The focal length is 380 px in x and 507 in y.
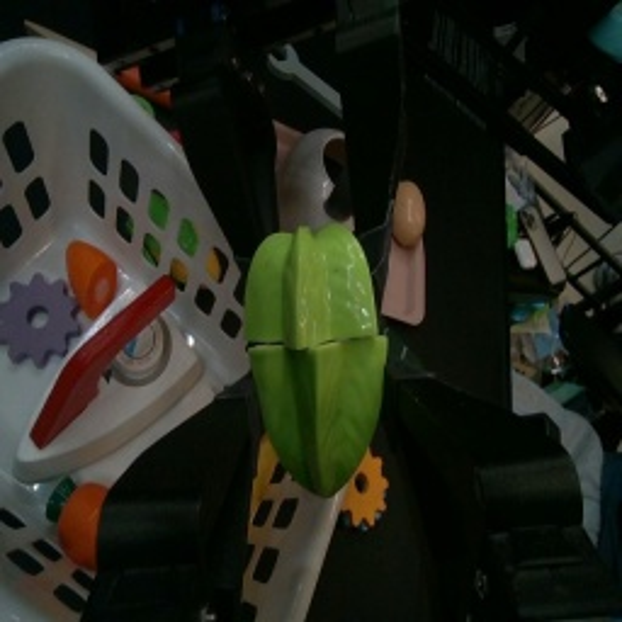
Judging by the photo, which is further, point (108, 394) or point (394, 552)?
point (394, 552)

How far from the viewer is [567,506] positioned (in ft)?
0.235

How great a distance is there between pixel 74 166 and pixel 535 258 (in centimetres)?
75.4

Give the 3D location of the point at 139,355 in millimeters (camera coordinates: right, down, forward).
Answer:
(-120, 22, 264)

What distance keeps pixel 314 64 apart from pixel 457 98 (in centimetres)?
24.5

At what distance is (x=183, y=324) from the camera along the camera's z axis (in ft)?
1.039

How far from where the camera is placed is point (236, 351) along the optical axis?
31.0 centimetres

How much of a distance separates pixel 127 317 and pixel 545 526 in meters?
0.227

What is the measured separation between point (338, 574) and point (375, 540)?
4.1 centimetres

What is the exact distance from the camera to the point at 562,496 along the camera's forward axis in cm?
7.1

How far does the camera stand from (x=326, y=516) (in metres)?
0.206

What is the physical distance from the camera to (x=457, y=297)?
463mm

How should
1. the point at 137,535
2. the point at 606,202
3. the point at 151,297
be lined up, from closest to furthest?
the point at 137,535, the point at 151,297, the point at 606,202

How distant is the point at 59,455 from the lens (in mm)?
231

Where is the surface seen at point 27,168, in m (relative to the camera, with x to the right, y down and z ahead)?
(-0.196, -0.075, 0.260)

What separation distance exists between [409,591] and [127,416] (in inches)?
10.24

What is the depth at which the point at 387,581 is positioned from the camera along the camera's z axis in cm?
32.8

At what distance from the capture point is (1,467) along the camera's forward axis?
0.809 ft

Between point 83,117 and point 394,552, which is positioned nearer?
point 83,117

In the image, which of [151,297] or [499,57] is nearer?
[151,297]

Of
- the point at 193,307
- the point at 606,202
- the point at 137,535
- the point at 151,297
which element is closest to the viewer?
the point at 137,535

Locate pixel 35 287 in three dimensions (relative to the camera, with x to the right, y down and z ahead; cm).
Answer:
(-20.5, -1.4, 27.9)
